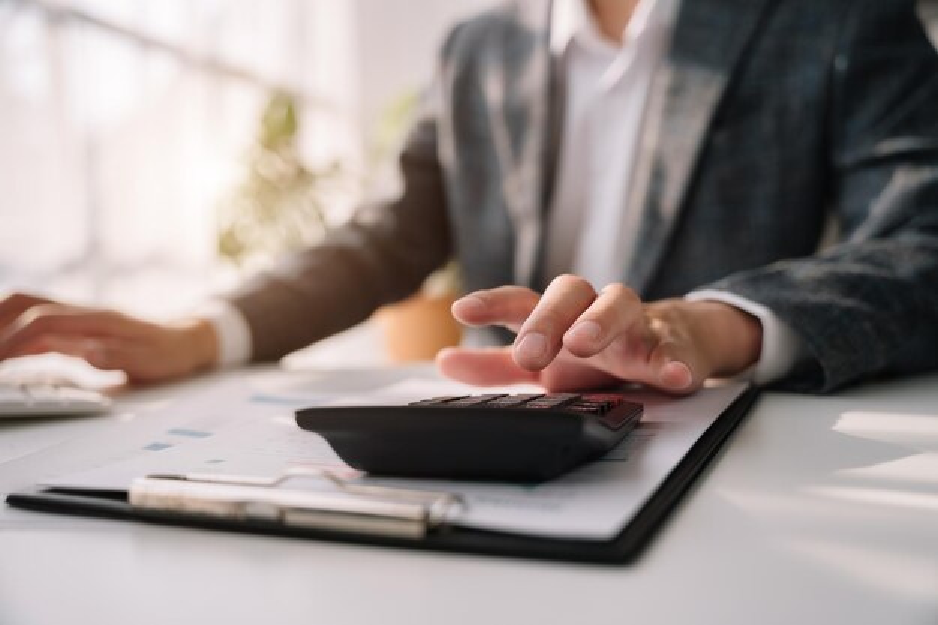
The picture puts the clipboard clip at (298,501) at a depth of 48.5 cm.
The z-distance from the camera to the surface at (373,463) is 51.6 cm.
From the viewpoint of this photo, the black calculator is 49.3 cm away.
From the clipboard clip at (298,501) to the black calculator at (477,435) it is 6.6 cm.
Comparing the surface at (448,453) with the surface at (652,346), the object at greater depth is the surface at (652,346).
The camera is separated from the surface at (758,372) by 73.7 cm.
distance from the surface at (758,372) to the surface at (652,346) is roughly 8.9 cm
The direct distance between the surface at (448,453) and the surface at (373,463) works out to 3.3 cm.
